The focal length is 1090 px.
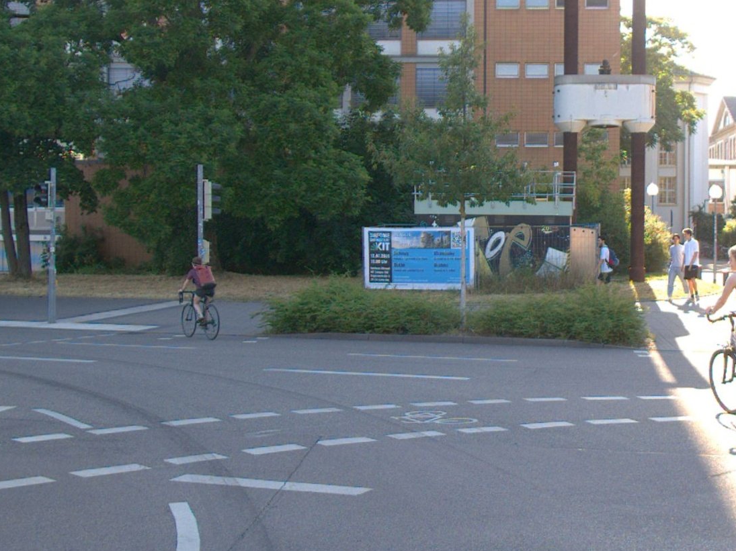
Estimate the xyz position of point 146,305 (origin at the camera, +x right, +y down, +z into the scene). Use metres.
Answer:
(-6.03, 0.77, 30.45)

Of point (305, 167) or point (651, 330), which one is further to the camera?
point (305, 167)

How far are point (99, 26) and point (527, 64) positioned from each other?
31.0 meters

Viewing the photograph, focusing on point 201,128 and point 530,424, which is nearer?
point 530,424

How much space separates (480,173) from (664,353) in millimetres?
5070

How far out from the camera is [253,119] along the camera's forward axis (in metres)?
33.7

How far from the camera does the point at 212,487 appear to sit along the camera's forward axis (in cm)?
781

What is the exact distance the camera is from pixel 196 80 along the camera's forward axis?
1344 inches

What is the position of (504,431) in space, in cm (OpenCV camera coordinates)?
(126, 138, 1002)

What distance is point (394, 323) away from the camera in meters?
22.1

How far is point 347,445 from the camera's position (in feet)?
30.5

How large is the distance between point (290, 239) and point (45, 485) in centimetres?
3379

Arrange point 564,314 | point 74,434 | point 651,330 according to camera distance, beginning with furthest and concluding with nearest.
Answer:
point 651,330, point 564,314, point 74,434

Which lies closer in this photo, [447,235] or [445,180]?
[445,180]

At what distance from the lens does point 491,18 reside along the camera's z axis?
59.1m

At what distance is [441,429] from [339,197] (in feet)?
80.3

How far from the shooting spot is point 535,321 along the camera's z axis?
21.1 m

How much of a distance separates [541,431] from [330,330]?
13.3m

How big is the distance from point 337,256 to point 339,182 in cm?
599

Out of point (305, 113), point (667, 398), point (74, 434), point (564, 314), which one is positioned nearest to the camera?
point (74, 434)

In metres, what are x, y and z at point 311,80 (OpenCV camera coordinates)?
(-1.78, -5.92, 34.72)

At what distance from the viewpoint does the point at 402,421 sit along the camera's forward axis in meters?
10.8

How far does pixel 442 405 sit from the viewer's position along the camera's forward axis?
11917 millimetres
